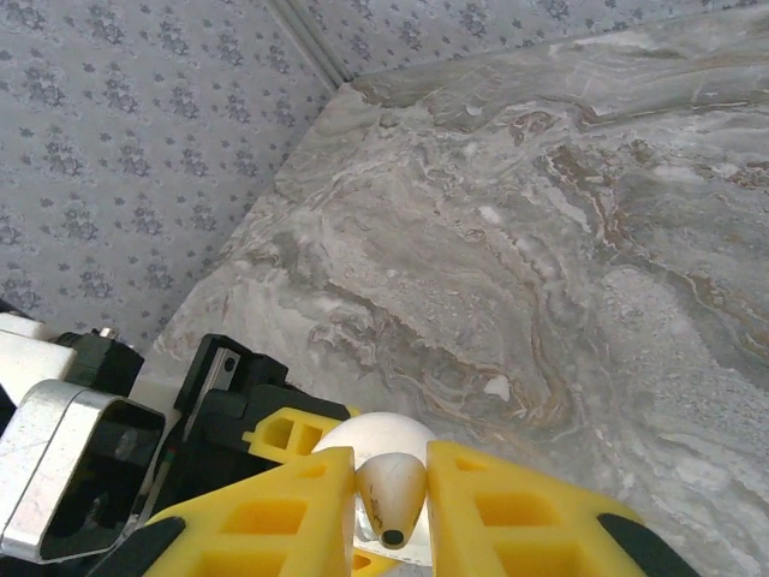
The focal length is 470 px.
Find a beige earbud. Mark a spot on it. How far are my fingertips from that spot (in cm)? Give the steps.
Where the fingertips would meet: pixel (391, 466), depth ~ 9.3 cm
Beige earbud: pixel (391, 481), depth ~ 9.0 cm
Forward = object depth - fingertip depth = 9.0 - 9.3 = -0.3 cm
Right of the fingertips ~ 0.0 cm
Down from the fingertips ~ 0.2 cm
Straight-line distance = sqrt(forward**2 + right**2 + down**2) = sqrt((-0.3)**2 + 0.0**2 + 0.2**2) = 0.4 cm
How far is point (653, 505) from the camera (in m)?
0.261
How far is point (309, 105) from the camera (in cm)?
84.9
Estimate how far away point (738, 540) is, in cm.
23.5
